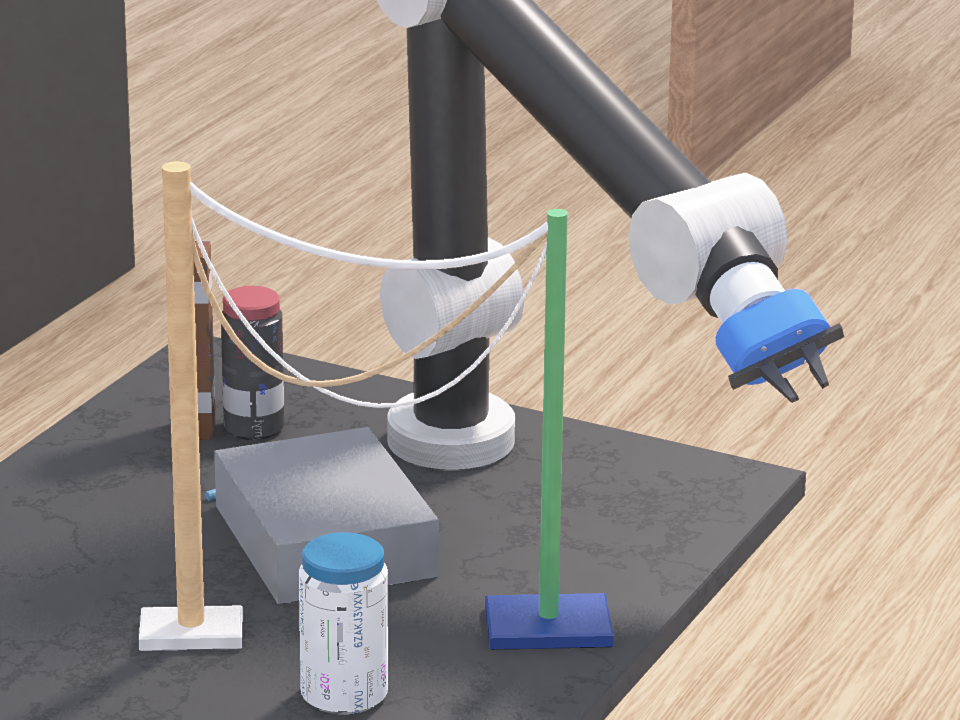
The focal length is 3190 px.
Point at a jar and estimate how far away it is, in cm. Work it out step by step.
Pixel: (343, 623)
Edge pixels: (300, 623), (387, 623)
Size in pixels = 387 - 300 = 87 px
Actual size ~ 7.4 cm
Distance = focal length * actual size / size in pixels = 3190 * 7.4 / 87 = 271.3 cm
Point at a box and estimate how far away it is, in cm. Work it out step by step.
Pixel: (320, 500)
Edge pixels: (231, 529), (422, 498)
Size in pixels = sqrt((422 - 231)**2 + (529 - 498)**2) = 193 px
Actual size ~ 19.0 cm
Distance = focal length * actual size / size in pixels = 3190 * 19.0 / 193 = 314.0 cm
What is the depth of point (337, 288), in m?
5.73
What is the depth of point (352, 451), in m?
3.06
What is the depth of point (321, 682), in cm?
272.5
